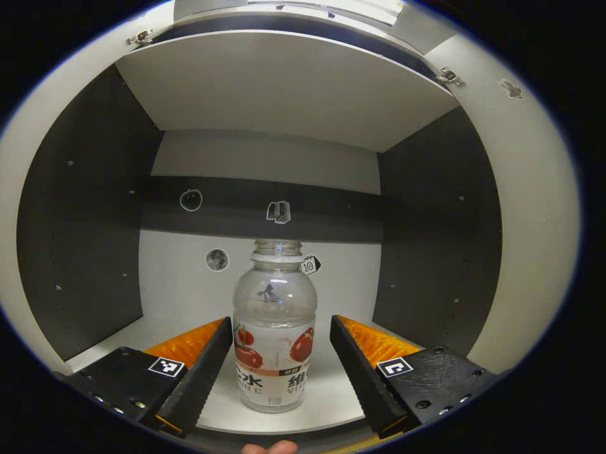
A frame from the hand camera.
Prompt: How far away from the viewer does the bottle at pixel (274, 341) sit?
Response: 10 cm

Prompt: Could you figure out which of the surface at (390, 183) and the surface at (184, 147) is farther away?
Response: the surface at (390, 183)

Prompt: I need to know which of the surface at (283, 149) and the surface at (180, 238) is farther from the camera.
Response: the surface at (283, 149)

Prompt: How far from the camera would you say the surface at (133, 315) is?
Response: 22 cm

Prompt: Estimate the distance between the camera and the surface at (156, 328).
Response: 25 cm

